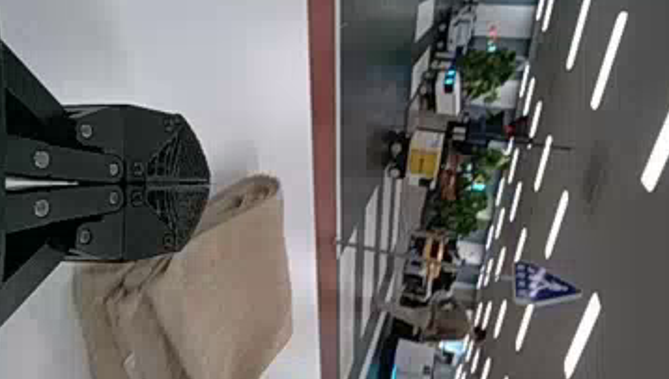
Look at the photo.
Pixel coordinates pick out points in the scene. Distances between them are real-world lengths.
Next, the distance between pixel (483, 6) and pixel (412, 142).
9.93 m
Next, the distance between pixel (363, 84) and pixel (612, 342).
3.51 m
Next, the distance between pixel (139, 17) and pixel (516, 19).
14.84 m
